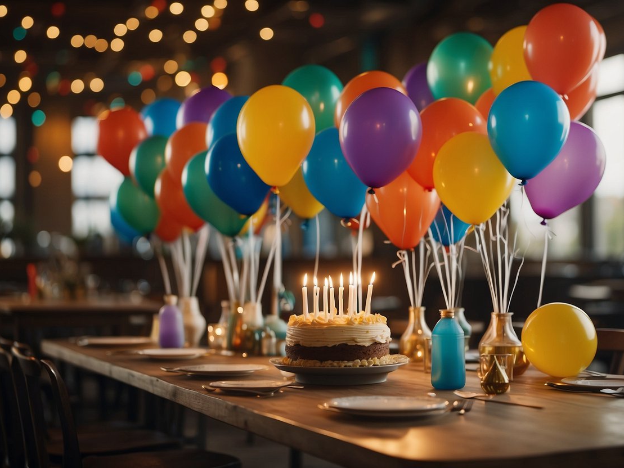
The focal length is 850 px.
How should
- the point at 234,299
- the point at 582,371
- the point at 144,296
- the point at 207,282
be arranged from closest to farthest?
the point at 582,371, the point at 234,299, the point at 144,296, the point at 207,282

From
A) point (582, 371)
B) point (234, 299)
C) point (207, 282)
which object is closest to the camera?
point (582, 371)

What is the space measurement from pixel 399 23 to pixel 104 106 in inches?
279

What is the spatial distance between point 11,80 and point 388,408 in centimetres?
1321

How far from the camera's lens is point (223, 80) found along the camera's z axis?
12.3m

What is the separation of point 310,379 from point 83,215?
51.7ft

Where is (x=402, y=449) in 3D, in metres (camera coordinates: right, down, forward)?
(0.16, 0.37, 1.45)

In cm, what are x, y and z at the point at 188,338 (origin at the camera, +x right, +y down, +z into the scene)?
(-52, 44, 358)

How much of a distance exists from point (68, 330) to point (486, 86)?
5.60 m

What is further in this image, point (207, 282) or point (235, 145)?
point (207, 282)

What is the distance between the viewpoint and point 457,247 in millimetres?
3022

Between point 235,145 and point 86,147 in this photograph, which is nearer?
point 235,145

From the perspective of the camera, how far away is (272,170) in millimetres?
2863

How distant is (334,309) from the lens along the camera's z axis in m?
2.37

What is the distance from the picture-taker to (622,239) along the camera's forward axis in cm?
1029

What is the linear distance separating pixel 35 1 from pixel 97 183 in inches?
294

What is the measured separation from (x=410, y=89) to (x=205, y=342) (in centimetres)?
470

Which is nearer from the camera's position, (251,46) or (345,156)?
(345,156)

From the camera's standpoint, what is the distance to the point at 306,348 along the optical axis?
225 centimetres

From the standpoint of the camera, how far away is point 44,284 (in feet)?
20.9

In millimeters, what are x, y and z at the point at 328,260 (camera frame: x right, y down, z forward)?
(171, 274, 8858)

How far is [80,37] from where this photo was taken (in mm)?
10549

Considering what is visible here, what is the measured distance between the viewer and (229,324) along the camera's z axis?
3195 millimetres
